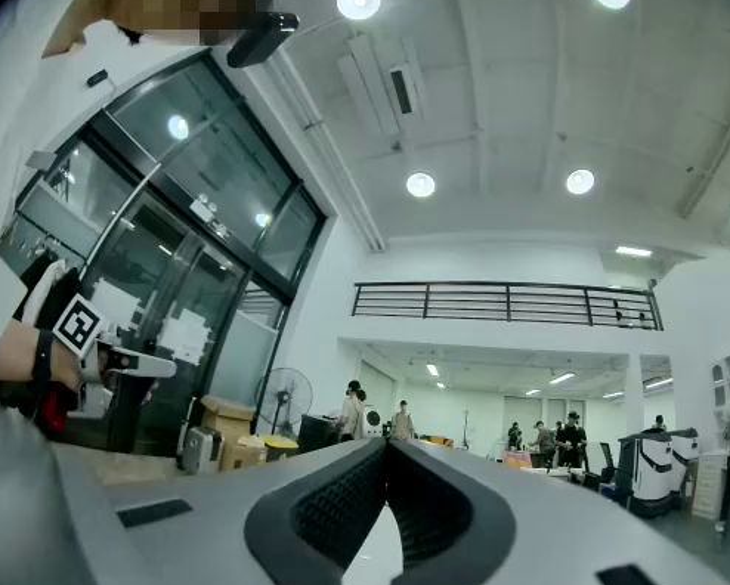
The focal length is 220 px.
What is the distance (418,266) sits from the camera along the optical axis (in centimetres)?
468.6

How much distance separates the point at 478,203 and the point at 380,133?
2.516m

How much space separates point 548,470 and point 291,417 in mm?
3795

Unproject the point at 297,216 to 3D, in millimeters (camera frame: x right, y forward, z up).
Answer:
(-1225, 3997, 1392)

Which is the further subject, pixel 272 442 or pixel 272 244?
pixel 272 244

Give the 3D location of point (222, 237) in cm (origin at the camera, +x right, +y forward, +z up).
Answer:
(-175.6, 256.2, 71.7)

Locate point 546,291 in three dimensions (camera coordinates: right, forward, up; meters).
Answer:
(3.227, 3.263, 0.115)

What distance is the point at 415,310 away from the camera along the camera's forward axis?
13.545 feet

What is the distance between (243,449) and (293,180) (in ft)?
13.659

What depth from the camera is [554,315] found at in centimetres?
301.1

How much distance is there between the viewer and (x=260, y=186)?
3.351 metres

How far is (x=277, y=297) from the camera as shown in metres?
3.498

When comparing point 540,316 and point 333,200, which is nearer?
point 540,316

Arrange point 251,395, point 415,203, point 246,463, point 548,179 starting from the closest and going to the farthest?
point 246,463 → point 251,395 → point 548,179 → point 415,203

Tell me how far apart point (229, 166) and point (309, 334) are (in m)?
2.816

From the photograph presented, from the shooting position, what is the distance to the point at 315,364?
3621 mm

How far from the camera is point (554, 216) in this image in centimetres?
361.2

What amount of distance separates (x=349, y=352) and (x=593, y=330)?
4591mm

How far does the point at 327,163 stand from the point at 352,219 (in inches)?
51.62

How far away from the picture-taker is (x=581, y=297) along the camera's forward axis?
2894 millimetres

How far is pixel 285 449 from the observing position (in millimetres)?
2068

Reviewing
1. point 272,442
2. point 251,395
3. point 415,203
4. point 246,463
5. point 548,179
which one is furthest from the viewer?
point 415,203
